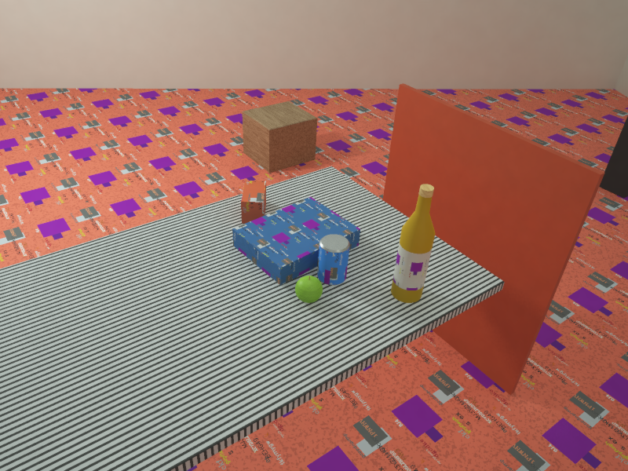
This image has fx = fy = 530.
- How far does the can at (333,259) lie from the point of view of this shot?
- 1.28 meters
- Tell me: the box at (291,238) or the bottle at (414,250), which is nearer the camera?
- the bottle
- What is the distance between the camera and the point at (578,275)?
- 2.48 meters
